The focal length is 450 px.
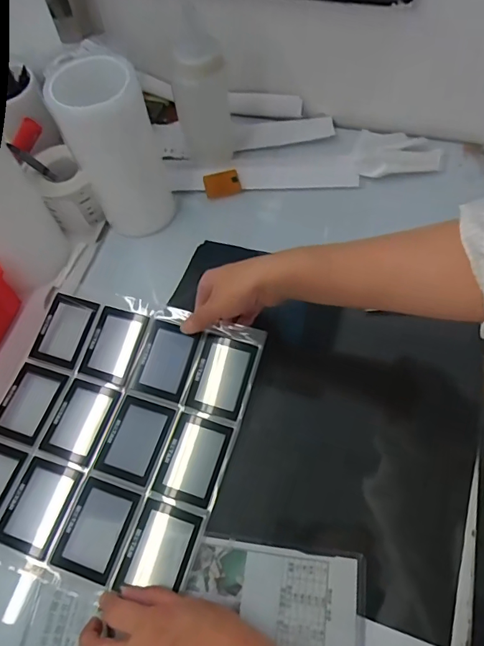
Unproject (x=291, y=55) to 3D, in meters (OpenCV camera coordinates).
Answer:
(0.069, -0.375, 0.634)

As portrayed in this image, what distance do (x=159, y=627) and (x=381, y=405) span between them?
1.277 ft

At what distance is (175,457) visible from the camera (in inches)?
18.88

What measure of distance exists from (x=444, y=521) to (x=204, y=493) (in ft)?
1.042

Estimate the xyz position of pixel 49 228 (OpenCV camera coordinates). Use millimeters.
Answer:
(-280, -138, 658)

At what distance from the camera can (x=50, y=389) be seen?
1.723 ft

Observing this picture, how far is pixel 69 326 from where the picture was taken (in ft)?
1.821

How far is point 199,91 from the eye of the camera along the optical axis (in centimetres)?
65.6

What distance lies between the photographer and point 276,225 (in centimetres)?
68.1

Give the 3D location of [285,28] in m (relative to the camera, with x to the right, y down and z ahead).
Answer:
(0.058, -0.391, 0.602)

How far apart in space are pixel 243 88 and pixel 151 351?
436 millimetres

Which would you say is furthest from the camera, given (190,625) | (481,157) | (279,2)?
(481,157)

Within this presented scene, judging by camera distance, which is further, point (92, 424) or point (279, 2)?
point (279, 2)

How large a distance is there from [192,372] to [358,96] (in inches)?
19.03

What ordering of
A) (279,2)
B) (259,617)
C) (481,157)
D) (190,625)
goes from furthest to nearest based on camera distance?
(481,157), (279,2), (259,617), (190,625)

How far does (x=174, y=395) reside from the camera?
1.670ft

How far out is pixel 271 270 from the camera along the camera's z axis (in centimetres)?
43.1

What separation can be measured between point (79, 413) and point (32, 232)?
0.295m

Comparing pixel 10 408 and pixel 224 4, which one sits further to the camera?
pixel 224 4

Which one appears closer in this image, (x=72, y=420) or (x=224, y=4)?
(x=72, y=420)

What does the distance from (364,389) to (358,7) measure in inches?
19.11

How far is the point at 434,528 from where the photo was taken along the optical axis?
0.573 metres

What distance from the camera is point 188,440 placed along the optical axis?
1.596 ft
